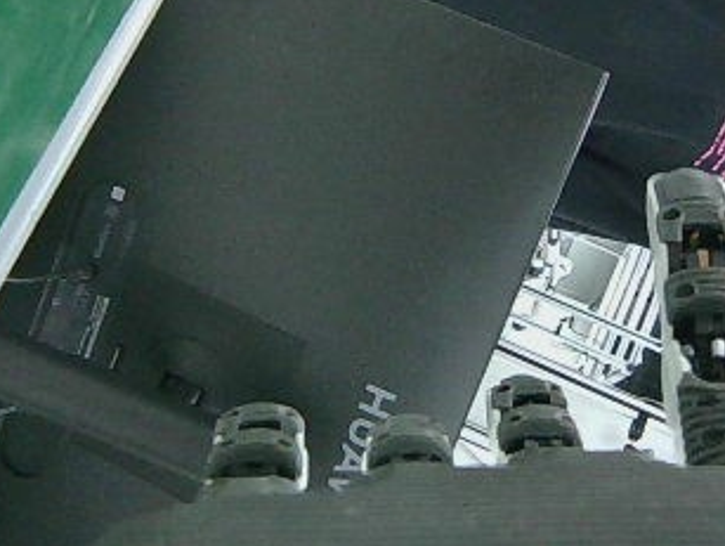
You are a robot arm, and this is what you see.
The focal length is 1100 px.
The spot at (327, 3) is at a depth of 0.628 metres.
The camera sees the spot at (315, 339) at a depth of 0.643 metres.
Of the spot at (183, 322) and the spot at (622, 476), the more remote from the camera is the spot at (183, 322).
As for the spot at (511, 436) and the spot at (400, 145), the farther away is the spot at (400, 145).
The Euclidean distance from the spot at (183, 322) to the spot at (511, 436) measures 0.462 metres.
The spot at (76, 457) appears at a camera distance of 0.699 metres.
